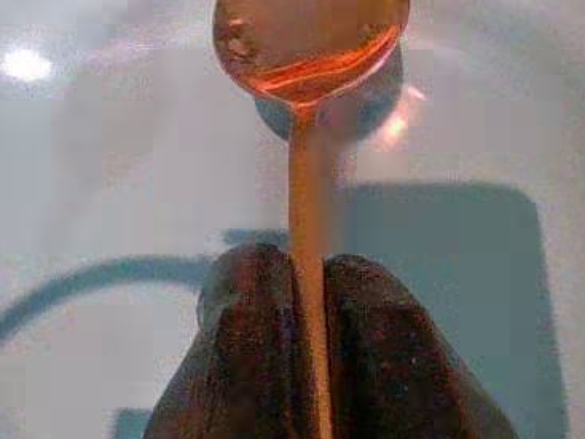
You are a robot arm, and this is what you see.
### distance from camera to the spoon at (310, 7)? In inches, please. No need to be exact.
5 inches.

### distance from camera to pixel (518, 302)? In inches, please. No need to be exact.
5 inches.

### distance from camera to pixel (195, 208)? In inches, please. No need to be exact.
6 inches.

### distance from camera to pixel (247, 305)? In inches, please. No need to be exact.
3 inches.

### distance from camera to pixel (426, 45)? In inches, please. No need to be exact.
6 inches.

